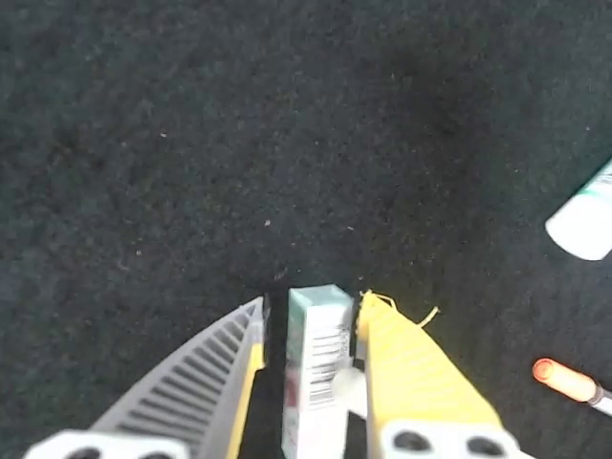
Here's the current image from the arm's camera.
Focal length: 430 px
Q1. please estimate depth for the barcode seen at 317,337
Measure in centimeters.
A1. 12.6 cm

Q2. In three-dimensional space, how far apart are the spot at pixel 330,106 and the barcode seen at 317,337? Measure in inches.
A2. 2.7 in

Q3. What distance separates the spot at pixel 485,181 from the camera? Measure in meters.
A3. 0.157 m

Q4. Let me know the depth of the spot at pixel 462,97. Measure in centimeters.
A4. 14.6 cm

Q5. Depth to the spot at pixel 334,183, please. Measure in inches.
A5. 5.4 in

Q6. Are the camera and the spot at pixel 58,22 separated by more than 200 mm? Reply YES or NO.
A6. NO

